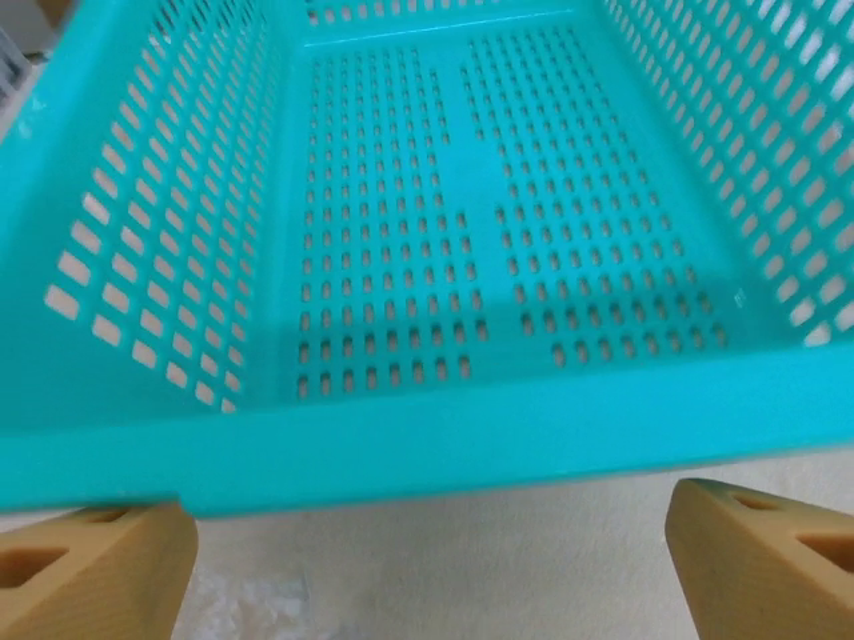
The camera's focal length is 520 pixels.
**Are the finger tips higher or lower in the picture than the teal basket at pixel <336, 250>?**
lower

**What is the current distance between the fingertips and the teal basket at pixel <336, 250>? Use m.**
0.163 m

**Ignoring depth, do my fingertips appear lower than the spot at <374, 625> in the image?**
no

